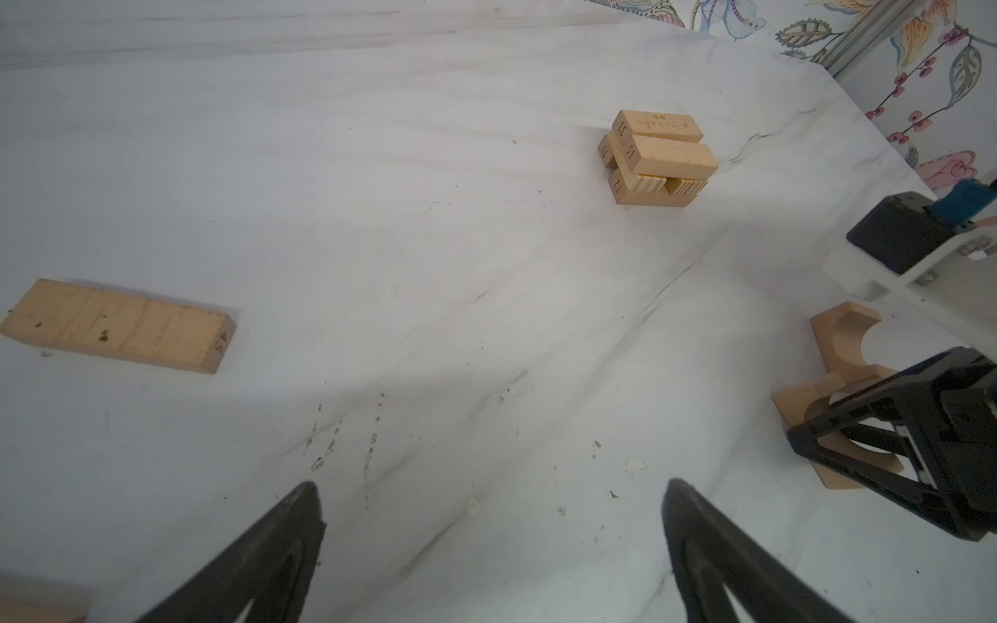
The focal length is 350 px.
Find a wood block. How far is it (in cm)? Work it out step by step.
Pixel: (81, 325)
Opposite edges: (112, 358), (123, 294)
Apparent span = sqrt((123 - 112)**2 + (358 - 294)**2) = 65 px
True span ~ 2.7 cm
Distance from the camera = focal length * true span / apparent span = 350 * 2.7 / 65 = 14.5 cm
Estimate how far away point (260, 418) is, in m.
0.163
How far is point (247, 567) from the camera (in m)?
0.068
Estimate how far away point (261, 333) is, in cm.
18.0
